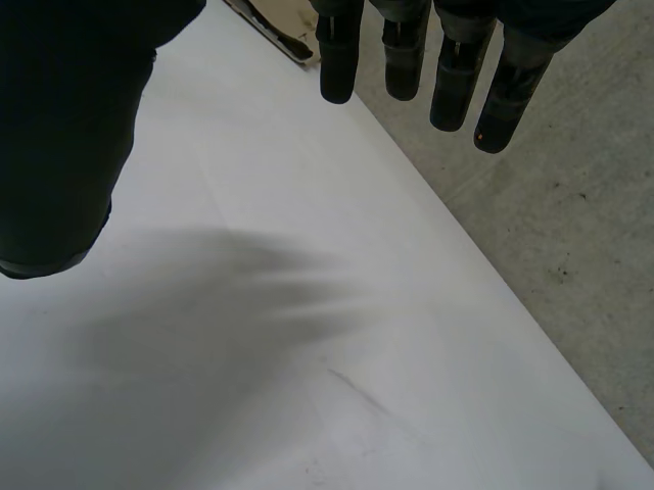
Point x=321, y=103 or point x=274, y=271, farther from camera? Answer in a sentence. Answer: Ranking point x=321, y=103 and point x=274, y=271 by depth, the farther comes out as point x=321, y=103.
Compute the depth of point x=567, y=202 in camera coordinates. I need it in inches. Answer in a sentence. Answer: Measured from the camera, point x=567, y=202 is 23.8 inches away.
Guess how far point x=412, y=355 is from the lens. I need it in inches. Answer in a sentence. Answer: The depth of point x=412, y=355 is 11.1 inches.
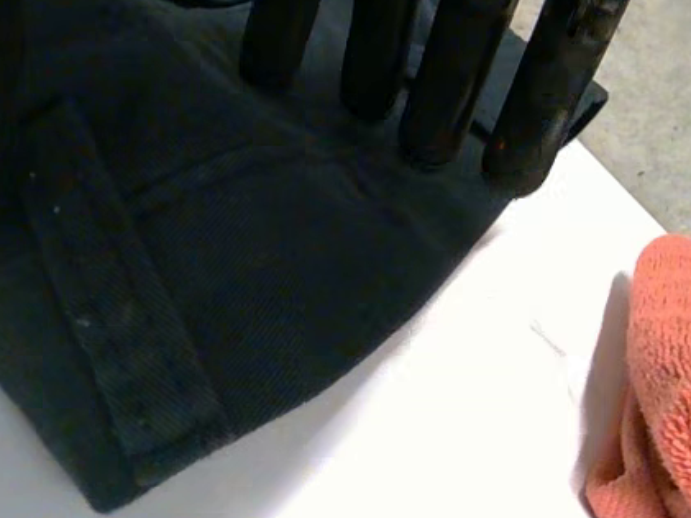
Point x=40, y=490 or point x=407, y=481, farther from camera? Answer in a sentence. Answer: Ranking point x=40, y=490 and point x=407, y=481 by depth, the farther comes out as point x=407, y=481.
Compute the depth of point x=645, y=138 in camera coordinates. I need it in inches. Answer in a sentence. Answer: Measured from the camera, point x=645, y=138 is 22.1 inches away.
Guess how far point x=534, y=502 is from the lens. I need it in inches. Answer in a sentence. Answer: The depth of point x=534, y=502 is 6.6 inches.
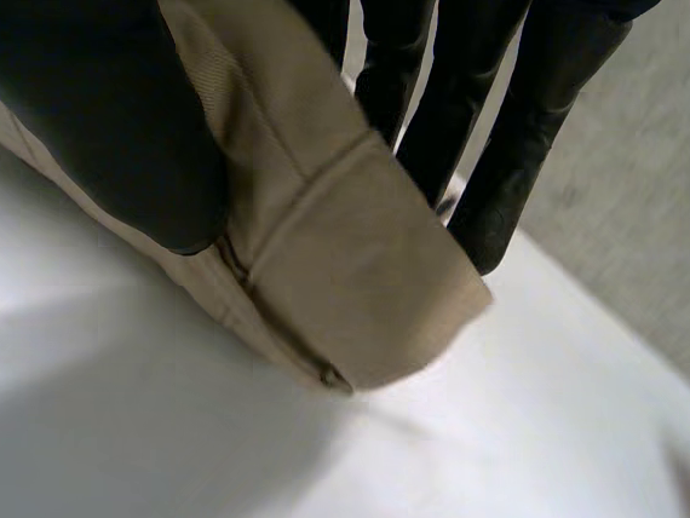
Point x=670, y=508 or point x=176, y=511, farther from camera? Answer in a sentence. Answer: Ranking point x=670, y=508 and point x=176, y=511 by depth, the farther comes out as point x=670, y=508.
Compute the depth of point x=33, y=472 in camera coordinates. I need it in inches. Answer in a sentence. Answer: Measured from the camera, point x=33, y=472 is 4.1 inches away.
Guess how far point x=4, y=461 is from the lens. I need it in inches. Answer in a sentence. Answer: The depth of point x=4, y=461 is 4.0 inches.
